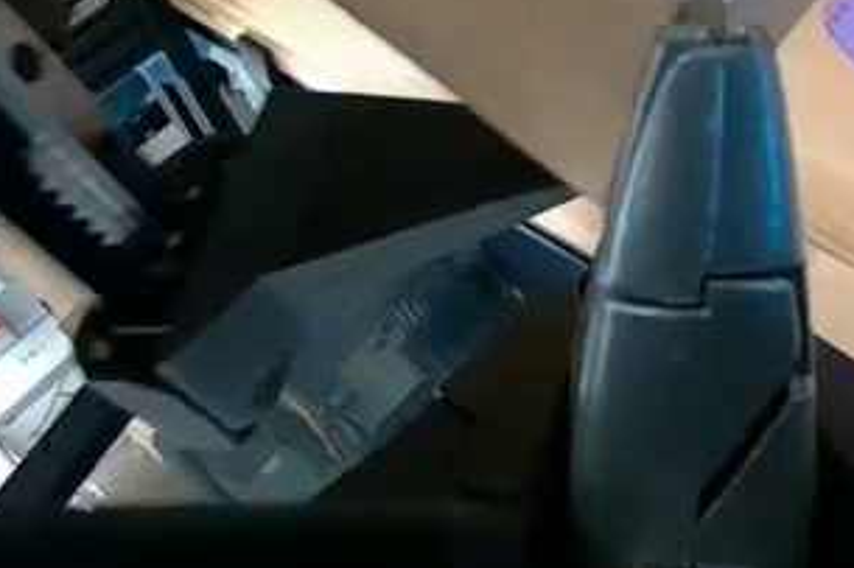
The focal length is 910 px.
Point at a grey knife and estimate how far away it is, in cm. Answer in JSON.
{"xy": [704, 200], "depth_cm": 6.5}
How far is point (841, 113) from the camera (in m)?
0.268
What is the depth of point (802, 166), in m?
0.296
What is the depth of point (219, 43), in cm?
60.6
